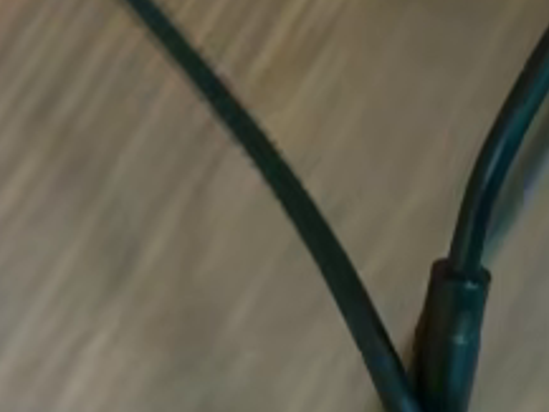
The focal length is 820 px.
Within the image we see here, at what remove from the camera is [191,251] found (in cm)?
15.4

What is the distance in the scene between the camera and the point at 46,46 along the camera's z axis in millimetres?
166

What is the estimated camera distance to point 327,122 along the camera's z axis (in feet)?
0.50

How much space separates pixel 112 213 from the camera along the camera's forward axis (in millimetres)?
158

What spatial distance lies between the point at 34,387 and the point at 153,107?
0.05m

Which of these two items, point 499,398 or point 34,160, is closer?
point 499,398

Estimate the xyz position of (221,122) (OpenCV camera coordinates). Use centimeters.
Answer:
(-0.9, -1.6, 15.7)

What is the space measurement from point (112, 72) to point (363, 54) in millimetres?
48

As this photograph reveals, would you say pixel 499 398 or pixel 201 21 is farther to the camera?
pixel 201 21

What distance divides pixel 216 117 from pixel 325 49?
24mm

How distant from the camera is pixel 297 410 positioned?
0.476 feet

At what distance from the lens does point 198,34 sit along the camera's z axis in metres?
0.16

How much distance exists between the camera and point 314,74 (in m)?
0.15

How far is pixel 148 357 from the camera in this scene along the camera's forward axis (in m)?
0.15

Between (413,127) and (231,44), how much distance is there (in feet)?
0.13

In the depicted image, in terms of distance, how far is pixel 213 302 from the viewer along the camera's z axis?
151mm

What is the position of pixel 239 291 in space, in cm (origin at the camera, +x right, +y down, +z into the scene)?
(-0.5, 1.5, 15.1)

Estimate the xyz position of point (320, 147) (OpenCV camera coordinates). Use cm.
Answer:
(0.9, -1.1, 15.2)

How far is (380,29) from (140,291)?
0.07 metres

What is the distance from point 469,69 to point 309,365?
0.06 m

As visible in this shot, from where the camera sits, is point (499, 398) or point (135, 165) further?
point (135, 165)
